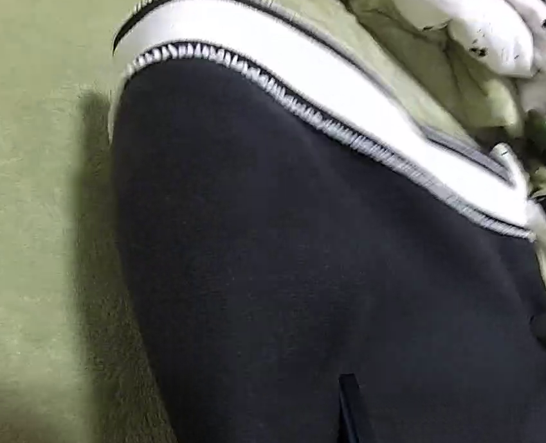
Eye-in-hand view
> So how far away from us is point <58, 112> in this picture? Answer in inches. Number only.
5.6
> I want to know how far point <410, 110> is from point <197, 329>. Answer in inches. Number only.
17.1
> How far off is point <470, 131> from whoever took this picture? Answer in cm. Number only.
63.7
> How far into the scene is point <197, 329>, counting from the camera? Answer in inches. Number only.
3.4
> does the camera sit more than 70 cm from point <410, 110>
no
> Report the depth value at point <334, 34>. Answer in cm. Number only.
41.4
